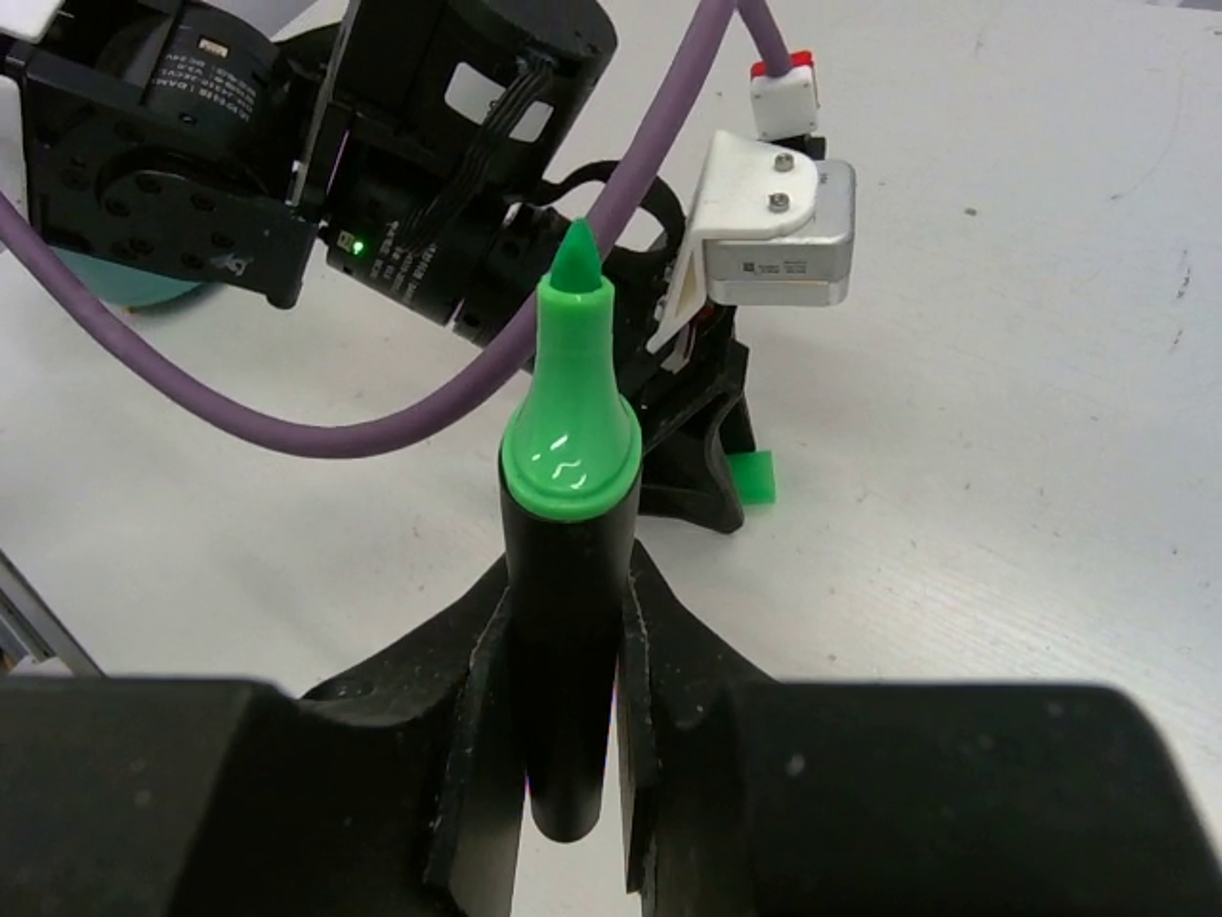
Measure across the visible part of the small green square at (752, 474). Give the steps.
Real size ≈ 2.5 cm
Edges: (750, 454), (756, 505)
Size in the image = √((756 - 750)² + (505 - 454)²) = 51 px
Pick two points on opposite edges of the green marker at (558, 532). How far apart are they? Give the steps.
Real size ≈ 1.6 cm
Edges: (506, 532), (634, 532)
Size in the image = 634 - 506 = 128 px
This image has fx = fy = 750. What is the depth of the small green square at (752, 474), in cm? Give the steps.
Distance = focal length · real size / size in the image = 750 · 2.5 / 51 = 36.8 cm
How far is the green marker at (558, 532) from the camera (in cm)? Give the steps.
Distance = focal length · real size / size in the image = 750 · 1.6 / 128 = 9.4 cm
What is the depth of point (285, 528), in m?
0.420
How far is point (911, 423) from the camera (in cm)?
36.3
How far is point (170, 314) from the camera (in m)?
0.550
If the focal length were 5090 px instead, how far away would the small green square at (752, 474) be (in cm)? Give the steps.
Distance = focal length · real size / size in the image = 5090 · 2.5 / 51 = 249.5 cm
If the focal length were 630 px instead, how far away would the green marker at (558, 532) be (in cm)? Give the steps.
Distance = focal length · real size / size in the image = 630 · 1.6 / 128 = 7.9 cm
